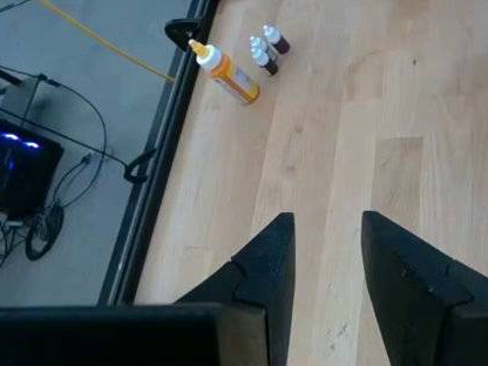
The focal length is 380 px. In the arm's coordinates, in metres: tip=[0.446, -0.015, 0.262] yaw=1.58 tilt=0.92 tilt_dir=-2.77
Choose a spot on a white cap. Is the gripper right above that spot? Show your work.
White cap: pixel (272, 35)
Where the gripper would land: (438, 313)
Gap right in the picture ≈ -0.140 m
Gap up in the picture ≈ 0.340 m
Picture right, in the arm's axes = (cos(yaw), sin(yaw)) = (cos(1.58), sin(1.58)) = (-0.009, 1.000)
Picture up, in the arm's axes = (-sin(yaw), cos(yaw)) = (-1.000, -0.009)
Move = gap right * picture right + gap up * picture up = -0.140 * (-0.009, 1.000) + 0.340 * (-1.000, -0.009) = (-0.339, -0.143) m
Target = tip + move = (0.446, -0.015) + (-0.339, -0.143) = (0.107, -0.158) m
Distance to move = sqrt((-0.339)^2 + (-0.143)^2) = 0.368 m
Lined up (within 0.02 m)? 0.368 >= 0.02, so no
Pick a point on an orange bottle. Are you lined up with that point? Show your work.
Orange bottle: pixel (225, 73)
Where the gripper would land: (438, 313)
Gap right in the picture ≈ -0.189 m
Gap up in the picture ≈ 0.277 m
Picture right, in the arm's axes = (cos(yaw), sin(yaw)) = (cos(1.58), sin(1.58)) = (-0.009, 1.000)
Picture up, in the arm's axes = (-sin(yaw), cos(yaw)) = (-1.000, -0.009)
Move = gap right * picture right + gap up * picture up = -0.189 * (-0.009, 1.000) + 0.277 * (-1.000, -0.009) = (-0.275, -0.191) m
Target = tip + move = (0.446, -0.015) + (-0.275, -0.191) = (0.171, -0.206) m
Distance to move = sqrt((-0.275)^2 + (-0.191)^2) = 0.335 m
Lined up (within 0.02 m)? 0.335 >= 0.02, so no
